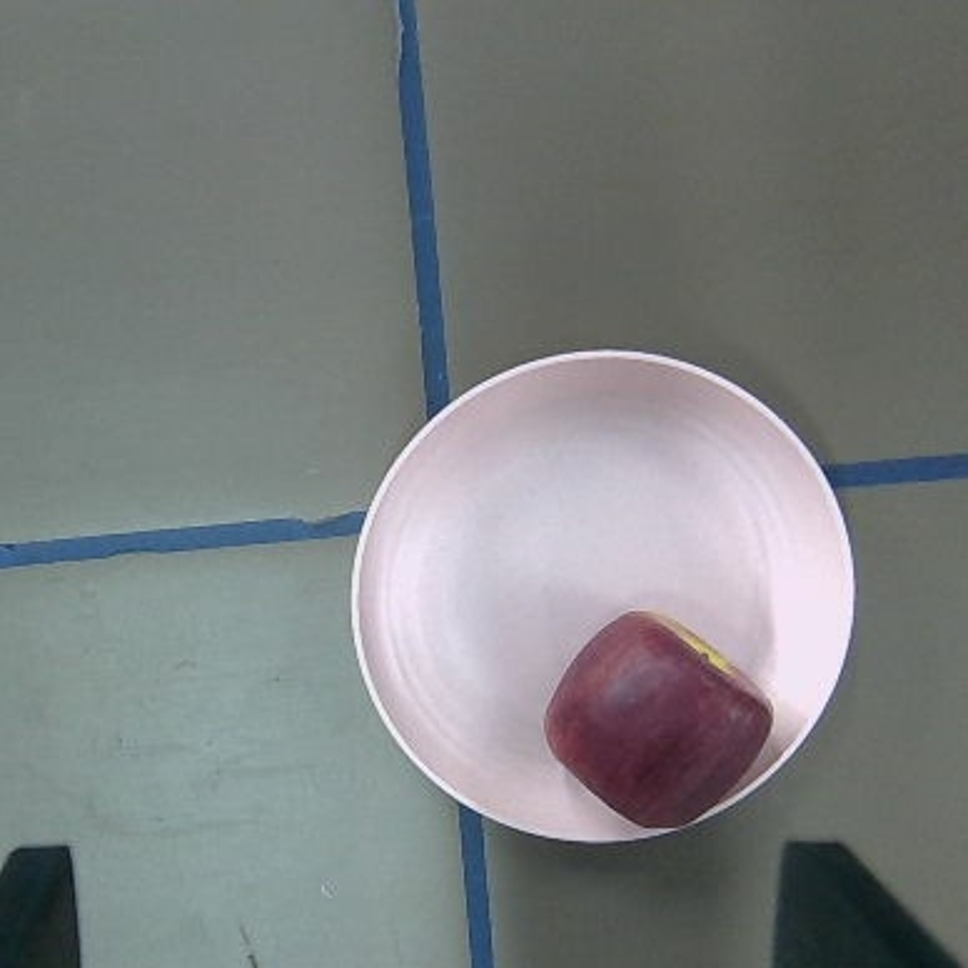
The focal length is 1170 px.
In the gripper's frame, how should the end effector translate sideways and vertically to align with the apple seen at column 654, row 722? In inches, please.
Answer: right: 3.7 inches; down: 2.3 inches
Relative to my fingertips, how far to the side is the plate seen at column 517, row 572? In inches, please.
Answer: right: 2.1 inches
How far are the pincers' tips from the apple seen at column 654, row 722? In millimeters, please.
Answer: 272 millimeters
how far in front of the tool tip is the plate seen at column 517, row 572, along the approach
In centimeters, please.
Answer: 32.5 centimeters
